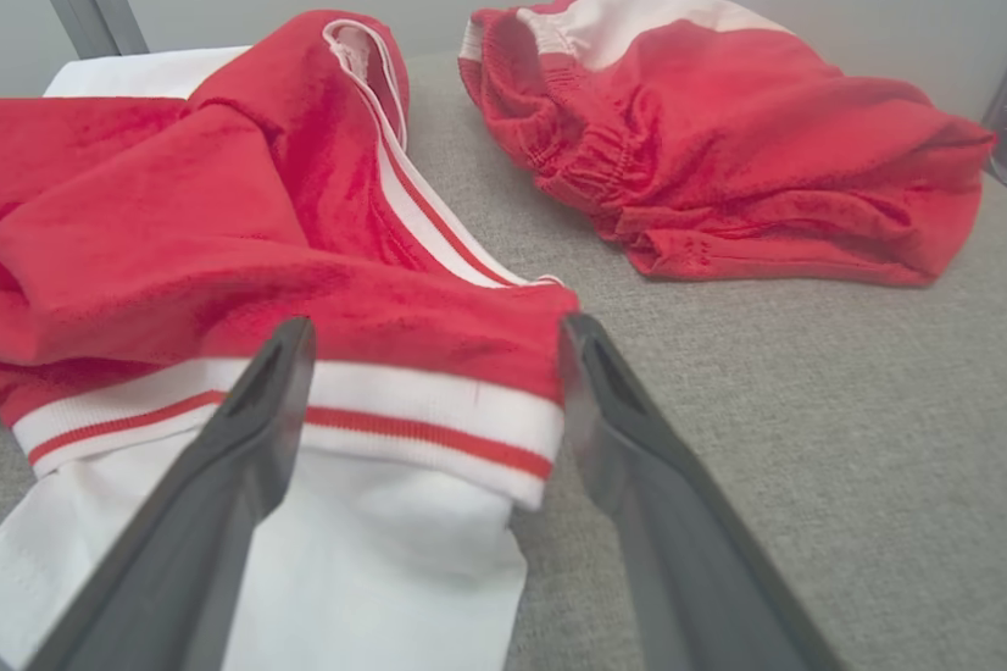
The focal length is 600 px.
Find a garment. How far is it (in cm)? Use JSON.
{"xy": [40, 266], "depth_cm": 14.2}
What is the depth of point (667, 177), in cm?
19.0
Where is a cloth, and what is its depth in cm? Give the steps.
Location: (761, 166)
Endpoints: (486, 123), (984, 160)
Span in the image = √((984 − 486)² + (160 − 123)²) = 499 px
Actual span ≈ 16.5 cm
Depth = focal length × actual span ÷ span in the image = 600 × 16.5 ÷ 499 = 19.8 cm
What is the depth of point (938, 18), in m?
0.583
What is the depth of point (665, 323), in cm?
18.2
